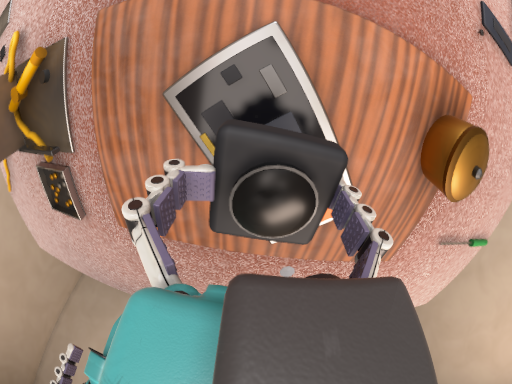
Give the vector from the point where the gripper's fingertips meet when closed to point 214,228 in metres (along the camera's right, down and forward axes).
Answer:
(-0.042, 0.040, 0.000)

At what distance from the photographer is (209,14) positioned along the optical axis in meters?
0.131

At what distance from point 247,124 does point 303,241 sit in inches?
4.05

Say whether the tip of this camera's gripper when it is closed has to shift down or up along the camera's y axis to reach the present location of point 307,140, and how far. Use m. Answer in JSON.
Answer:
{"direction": "up", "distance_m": 0.021}

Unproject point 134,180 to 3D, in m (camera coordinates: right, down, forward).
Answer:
(-0.173, -0.016, 0.239)

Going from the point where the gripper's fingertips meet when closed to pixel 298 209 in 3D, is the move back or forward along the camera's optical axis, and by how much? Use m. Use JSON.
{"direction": "back", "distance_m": 0.029}

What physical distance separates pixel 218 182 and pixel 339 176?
82 mm

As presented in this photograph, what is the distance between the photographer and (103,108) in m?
0.181

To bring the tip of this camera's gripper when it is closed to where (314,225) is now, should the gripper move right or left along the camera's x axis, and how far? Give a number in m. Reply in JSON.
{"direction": "right", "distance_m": 0.037}

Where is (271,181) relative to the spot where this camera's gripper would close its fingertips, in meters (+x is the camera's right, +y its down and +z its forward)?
(0.000, 0.005, -0.037)

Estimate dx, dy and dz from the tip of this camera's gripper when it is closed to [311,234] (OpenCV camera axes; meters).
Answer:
(0.036, 0.046, 0.003)

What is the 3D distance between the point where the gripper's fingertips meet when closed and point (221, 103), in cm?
8.9

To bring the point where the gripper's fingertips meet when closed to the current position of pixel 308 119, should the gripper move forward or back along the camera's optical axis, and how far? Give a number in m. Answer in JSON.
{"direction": "forward", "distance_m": 0.032}

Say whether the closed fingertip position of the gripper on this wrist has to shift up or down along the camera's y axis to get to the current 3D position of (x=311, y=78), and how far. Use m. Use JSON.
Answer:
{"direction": "up", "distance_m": 0.102}

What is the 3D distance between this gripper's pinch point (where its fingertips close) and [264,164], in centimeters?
3.6

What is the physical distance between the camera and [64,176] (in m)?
0.232

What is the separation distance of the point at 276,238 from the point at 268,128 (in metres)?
0.086

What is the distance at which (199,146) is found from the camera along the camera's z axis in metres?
0.203

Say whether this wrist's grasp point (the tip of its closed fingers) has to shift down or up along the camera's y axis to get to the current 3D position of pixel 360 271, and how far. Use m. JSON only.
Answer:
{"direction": "down", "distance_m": 0.047}

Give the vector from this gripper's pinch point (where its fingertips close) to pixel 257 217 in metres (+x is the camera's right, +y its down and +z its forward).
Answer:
(-0.008, 0.028, -0.026)
